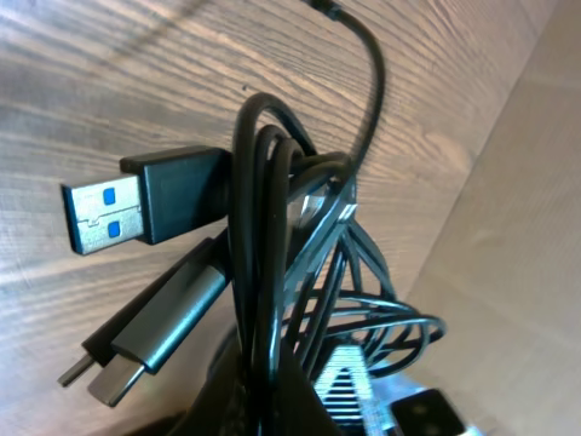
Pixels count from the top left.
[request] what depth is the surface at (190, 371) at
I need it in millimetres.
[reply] 399 millimetres, roughly.
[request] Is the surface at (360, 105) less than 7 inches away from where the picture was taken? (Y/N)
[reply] N
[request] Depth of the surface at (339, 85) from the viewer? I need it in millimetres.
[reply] Depth: 363 millimetres.
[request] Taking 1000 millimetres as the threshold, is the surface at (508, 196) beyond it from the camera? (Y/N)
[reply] N
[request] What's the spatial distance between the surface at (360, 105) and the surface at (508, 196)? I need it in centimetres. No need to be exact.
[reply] They're about 45 centimetres apart.
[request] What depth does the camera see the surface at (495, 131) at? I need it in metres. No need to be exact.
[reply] 0.72 metres.
